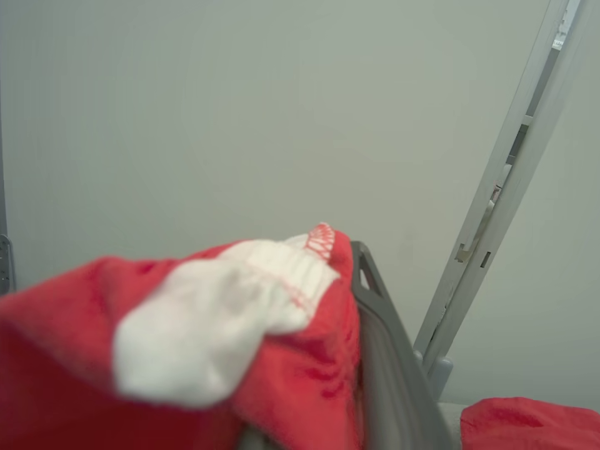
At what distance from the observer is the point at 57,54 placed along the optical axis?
587 mm

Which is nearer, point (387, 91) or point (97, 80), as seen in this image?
point (387, 91)

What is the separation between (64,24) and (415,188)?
0.65m

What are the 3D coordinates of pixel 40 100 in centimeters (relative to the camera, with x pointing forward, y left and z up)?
(61.7, 46.8, 22.4)

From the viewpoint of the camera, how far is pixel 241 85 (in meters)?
0.54

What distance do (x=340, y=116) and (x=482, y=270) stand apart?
349 millimetres

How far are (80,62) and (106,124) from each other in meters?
0.11

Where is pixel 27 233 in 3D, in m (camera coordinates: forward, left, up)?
(0.702, 0.570, -0.019)

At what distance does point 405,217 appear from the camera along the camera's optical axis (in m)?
0.53

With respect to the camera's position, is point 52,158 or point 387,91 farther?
point 52,158

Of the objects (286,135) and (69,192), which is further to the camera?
(69,192)

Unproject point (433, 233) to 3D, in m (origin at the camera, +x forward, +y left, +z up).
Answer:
(0.519, -0.228, -0.014)

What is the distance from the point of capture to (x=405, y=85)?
0.48 metres

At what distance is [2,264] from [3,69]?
39.7 cm

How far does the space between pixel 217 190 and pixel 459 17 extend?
0.47 metres

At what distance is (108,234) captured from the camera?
663 millimetres

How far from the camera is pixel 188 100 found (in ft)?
1.84

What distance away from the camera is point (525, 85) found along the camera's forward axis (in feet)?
1.44

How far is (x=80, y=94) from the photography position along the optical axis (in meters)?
0.60

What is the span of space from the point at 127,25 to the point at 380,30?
1.323ft

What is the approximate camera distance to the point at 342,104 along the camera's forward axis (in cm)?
50.8
